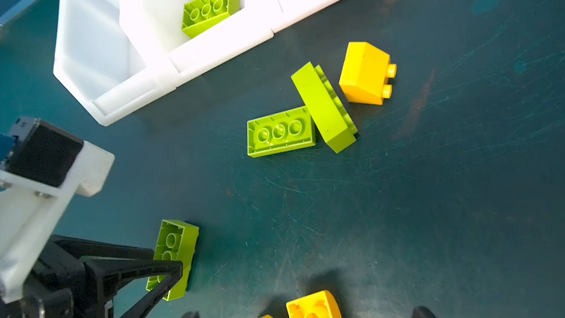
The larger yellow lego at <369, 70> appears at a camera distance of 0.194 meters.
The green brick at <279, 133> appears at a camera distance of 0.237 meters.
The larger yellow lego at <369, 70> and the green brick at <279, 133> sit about 0.089 meters from each other.
